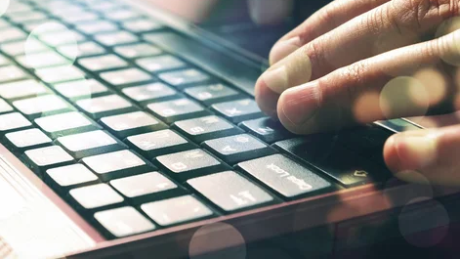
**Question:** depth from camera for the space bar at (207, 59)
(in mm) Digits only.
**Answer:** 416

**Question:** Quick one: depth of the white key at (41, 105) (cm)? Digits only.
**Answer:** 36.8

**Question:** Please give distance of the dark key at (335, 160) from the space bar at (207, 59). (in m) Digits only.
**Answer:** 0.103

